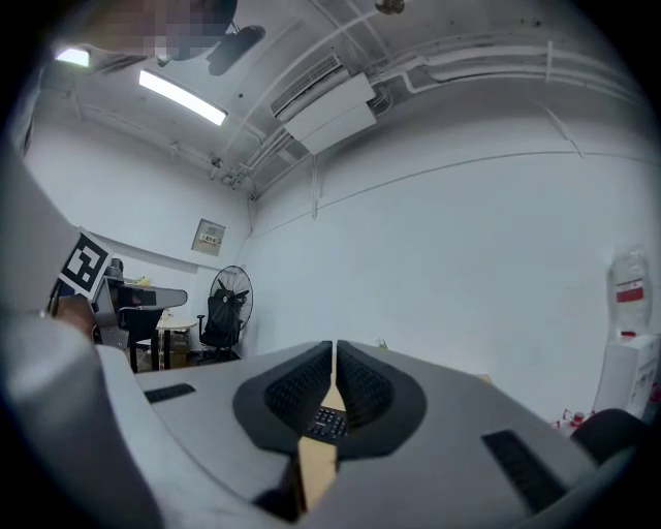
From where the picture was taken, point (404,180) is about 112 cm away.
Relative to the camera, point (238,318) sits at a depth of 160 cm.
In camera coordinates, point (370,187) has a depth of 131 cm.
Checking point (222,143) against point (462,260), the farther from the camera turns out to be point (222,143).
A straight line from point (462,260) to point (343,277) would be 85 cm long.
